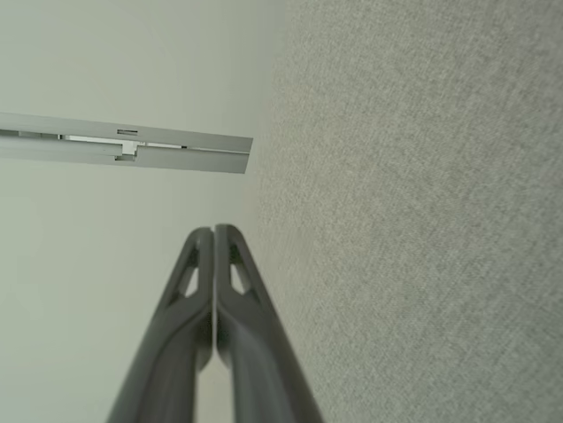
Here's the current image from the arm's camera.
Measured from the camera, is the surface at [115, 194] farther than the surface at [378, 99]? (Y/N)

Y.

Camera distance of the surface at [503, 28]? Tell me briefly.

17.1cm or so.

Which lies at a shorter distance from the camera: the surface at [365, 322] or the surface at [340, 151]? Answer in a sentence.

The surface at [365, 322] is the nearer one.

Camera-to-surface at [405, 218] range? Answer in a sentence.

The camera is 21.1cm from the surface at [405, 218].

